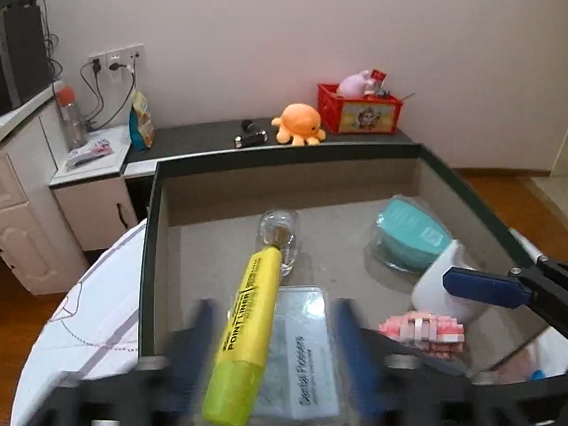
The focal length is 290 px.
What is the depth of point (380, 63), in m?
1.166
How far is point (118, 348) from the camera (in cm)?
17.4
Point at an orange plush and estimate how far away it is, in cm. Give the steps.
Position in the image: (299, 124)
Edge pixels: (276, 132), (321, 119)
Apparent size = sqrt((321 - 276)^2 + (132 - 119)^2) = 47 px
True size: about 17.2 cm
Depth = focal length * true size / apparent size = 290 * 17.2 / 47 = 106.1 cm
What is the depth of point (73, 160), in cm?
89.0
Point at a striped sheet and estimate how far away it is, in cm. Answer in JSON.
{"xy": [89, 321], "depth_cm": 18.6}
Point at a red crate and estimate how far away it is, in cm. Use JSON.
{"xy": [359, 114], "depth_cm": 109.9}
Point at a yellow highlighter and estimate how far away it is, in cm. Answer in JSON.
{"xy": [247, 336], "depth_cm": 13.7}
